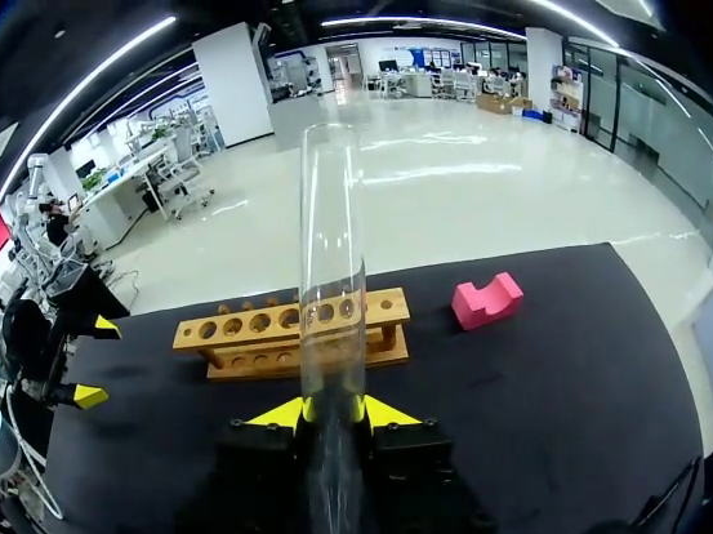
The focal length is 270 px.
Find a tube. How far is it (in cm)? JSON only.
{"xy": [330, 290], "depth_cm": 9.1}
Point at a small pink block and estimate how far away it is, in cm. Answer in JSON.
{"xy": [477, 308], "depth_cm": 27.3}
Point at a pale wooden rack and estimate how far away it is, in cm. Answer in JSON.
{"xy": [250, 342], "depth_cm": 23.8}
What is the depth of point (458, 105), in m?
4.39
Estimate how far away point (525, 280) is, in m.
0.33
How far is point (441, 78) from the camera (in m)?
4.33
